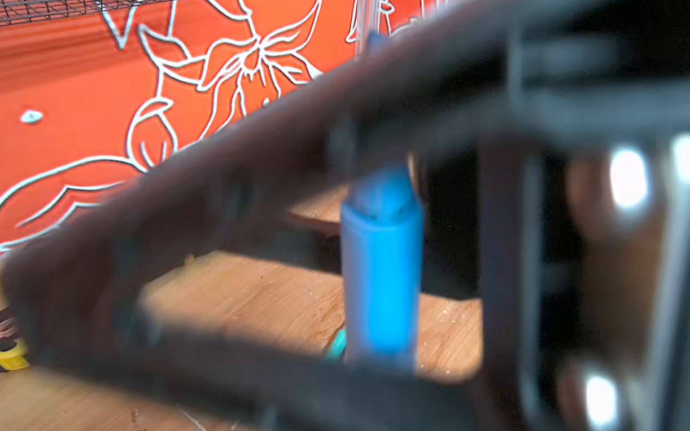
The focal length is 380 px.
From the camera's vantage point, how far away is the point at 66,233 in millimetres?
49

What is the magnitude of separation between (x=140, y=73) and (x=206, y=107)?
11.0 cm

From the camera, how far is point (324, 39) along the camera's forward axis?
74.0 centimetres

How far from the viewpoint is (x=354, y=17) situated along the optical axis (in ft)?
2.526

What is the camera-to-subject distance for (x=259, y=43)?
646 millimetres

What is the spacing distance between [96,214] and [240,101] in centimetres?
67.0

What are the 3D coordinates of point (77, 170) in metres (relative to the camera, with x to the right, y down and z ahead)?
(-0.359, -0.058, 0.544)

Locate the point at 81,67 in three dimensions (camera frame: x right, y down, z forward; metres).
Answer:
(-0.322, -0.171, 0.491)

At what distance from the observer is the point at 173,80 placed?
1.888 feet

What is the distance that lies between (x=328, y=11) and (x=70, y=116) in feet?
1.480

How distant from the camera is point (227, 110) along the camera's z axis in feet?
2.175

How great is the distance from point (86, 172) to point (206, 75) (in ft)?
0.697

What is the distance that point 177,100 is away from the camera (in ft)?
1.948

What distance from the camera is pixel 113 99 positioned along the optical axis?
1.745 ft

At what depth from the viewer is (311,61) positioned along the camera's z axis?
744mm

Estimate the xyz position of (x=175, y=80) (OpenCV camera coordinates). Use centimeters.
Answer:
(-24.8, -18.8, 57.9)

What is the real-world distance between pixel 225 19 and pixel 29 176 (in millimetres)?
325
